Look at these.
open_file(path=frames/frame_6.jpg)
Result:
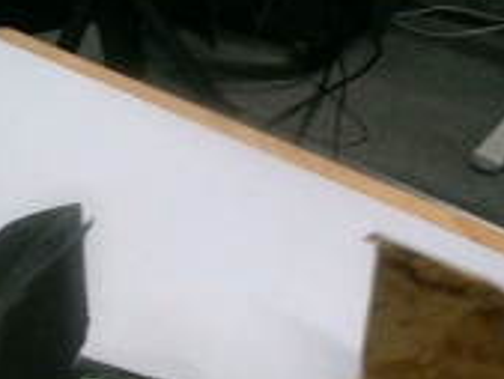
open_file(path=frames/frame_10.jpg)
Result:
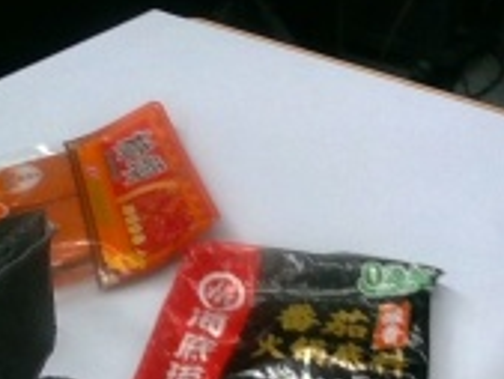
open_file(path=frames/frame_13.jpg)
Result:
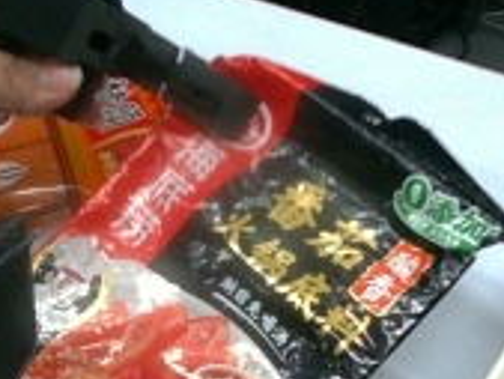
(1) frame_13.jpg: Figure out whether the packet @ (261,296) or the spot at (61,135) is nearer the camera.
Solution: The packet @ (261,296)
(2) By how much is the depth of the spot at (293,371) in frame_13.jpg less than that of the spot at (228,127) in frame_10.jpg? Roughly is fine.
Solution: 0.3 m
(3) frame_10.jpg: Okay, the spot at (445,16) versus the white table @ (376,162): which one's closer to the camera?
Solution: The white table @ (376,162)
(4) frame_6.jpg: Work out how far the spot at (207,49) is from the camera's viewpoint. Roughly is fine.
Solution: Around 1.8 m
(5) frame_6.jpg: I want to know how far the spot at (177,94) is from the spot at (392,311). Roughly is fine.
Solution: Around 1.6 m
